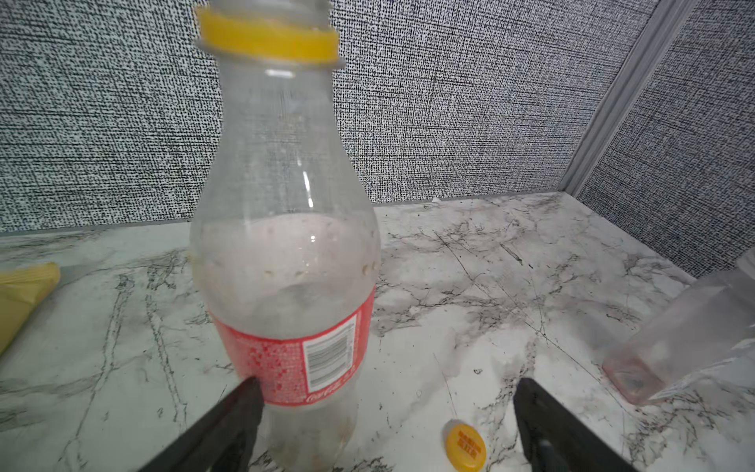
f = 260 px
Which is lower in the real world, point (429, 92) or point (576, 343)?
point (576, 343)
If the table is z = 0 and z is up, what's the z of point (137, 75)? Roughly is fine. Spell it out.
one hundred forty-two millimetres
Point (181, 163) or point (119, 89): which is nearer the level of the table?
point (181, 163)
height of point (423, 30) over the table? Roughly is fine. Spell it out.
two hundred twenty-two millimetres
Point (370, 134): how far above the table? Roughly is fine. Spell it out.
eighty-nine millimetres
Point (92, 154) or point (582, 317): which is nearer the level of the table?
point (582, 317)
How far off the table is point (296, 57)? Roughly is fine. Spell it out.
two hundred twenty-five millimetres
